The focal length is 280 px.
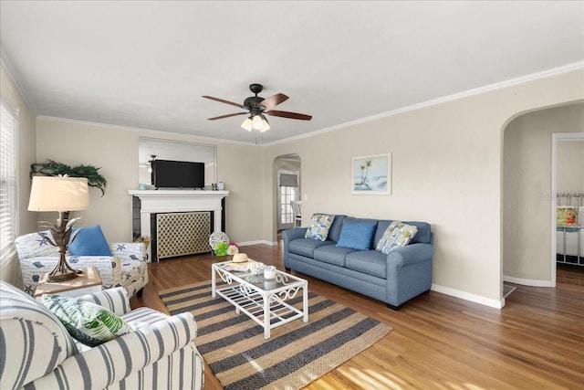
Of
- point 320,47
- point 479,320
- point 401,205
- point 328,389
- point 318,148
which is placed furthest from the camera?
point 318,148

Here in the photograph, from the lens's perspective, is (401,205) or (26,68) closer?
(26,68)

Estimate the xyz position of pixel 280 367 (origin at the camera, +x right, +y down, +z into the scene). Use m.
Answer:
(-0.08, 1.27, 2.05)

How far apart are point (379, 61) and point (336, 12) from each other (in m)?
0.86

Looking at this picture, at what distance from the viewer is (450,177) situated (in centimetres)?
348

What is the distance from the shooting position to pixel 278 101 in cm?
277

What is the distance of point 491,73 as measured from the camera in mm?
2795

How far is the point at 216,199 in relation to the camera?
5.93m

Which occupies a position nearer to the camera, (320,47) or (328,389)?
(328,389)

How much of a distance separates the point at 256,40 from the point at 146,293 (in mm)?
3195

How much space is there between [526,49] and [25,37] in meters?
4.04

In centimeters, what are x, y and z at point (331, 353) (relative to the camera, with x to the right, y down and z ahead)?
(32, 126, 222)

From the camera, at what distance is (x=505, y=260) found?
4.02 m

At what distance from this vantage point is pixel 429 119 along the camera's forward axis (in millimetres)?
3686

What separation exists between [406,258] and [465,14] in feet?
7.21

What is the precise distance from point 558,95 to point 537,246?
214 centimetres

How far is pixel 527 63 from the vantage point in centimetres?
258

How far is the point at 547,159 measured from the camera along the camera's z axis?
12.2ft

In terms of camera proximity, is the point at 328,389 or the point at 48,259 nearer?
the point at 328,389

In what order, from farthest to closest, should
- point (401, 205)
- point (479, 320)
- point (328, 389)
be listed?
1. point (401, 205)
2. point (479, 320)
3. point (328, 389)

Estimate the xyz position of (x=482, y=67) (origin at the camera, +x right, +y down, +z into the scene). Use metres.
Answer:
(1.81, -1.22, 2.66)

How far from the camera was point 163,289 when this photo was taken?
364 centimetres

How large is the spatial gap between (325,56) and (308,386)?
2.57m
